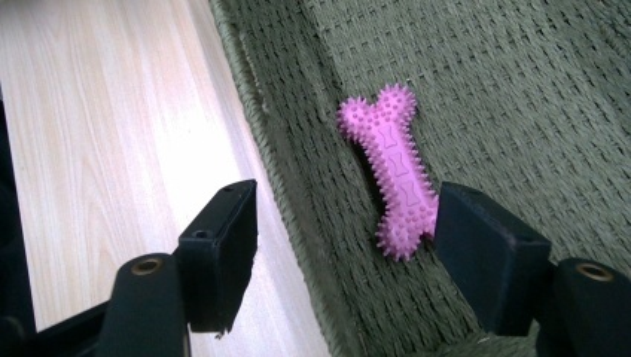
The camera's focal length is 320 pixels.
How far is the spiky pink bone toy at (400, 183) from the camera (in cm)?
21.5
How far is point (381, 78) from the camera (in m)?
0.260
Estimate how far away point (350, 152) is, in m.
0.249
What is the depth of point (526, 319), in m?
0.071
